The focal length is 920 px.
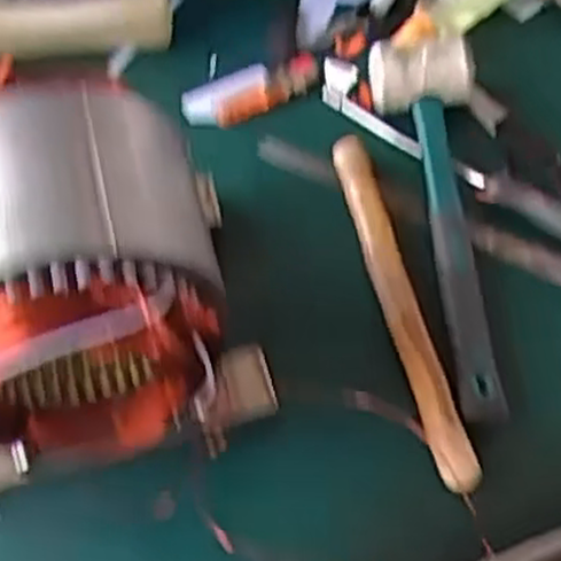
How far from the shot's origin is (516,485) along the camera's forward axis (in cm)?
53.3

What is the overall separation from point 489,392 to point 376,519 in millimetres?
99

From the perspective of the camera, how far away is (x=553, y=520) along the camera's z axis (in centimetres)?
52.3

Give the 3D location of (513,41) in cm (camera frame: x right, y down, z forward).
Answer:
(17.4, -17.8, 68.1)

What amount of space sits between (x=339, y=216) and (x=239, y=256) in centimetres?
8.0

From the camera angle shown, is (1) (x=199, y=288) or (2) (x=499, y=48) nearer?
(1) (x=199, y=288)

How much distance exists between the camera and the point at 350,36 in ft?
2.387

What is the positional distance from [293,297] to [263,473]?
0.119 meters

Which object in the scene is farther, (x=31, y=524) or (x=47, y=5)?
(x=47, y=5)

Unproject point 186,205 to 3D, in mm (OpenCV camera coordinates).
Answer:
(-47, -38, 458)

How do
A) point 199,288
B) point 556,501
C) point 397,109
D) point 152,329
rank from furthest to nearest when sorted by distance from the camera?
point 397,109 → point 556,501 → point 199,288 → point 152,329

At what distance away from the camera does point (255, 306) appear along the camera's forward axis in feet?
1.898

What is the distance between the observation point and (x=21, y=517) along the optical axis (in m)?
0.537

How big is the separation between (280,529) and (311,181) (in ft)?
0.797

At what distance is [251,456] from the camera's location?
0.530 metres

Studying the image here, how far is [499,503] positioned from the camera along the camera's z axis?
0.529m

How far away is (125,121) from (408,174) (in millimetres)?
256

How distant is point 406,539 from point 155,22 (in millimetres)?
434

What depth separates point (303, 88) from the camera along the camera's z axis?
69.8 centimetres

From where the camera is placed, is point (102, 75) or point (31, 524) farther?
point (102, 75)

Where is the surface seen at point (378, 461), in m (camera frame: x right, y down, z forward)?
(0.055, 0.103, 0.532)

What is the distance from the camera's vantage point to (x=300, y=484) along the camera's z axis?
53.1 centimetres

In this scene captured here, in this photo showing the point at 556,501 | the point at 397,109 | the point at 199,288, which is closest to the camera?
the point at 199,288
